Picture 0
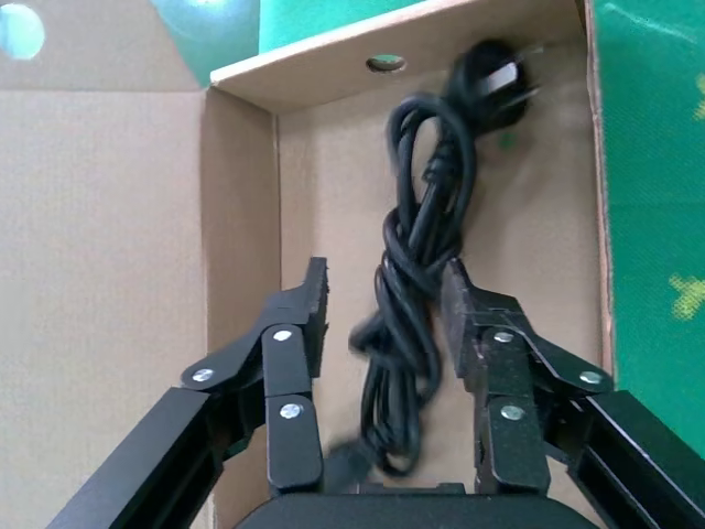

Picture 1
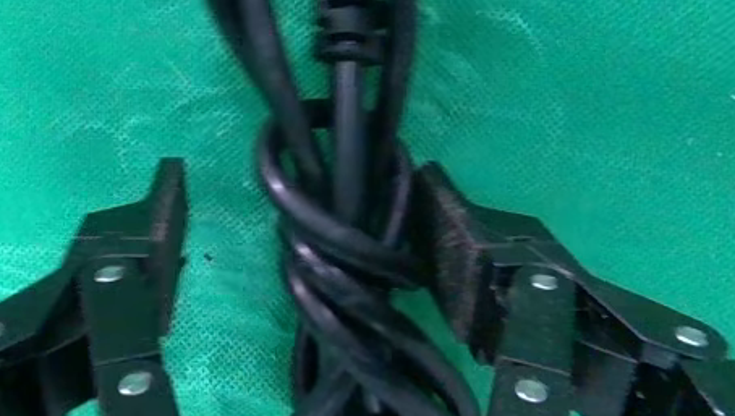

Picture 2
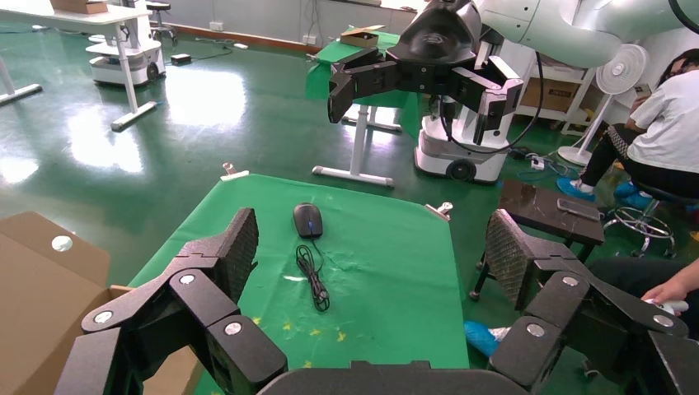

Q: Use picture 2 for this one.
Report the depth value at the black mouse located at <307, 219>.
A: 925 mm
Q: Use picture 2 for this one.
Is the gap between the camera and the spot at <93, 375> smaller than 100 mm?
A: yes
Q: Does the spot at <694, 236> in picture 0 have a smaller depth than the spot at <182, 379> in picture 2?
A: yes
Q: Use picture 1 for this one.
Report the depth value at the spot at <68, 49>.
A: 158 mm
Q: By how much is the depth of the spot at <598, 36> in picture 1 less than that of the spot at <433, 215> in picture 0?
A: 33 mm
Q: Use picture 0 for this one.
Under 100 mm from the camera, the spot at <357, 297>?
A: no
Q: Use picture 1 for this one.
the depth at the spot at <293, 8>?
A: 159 mm
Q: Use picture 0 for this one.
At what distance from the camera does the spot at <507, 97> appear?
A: 197 mm
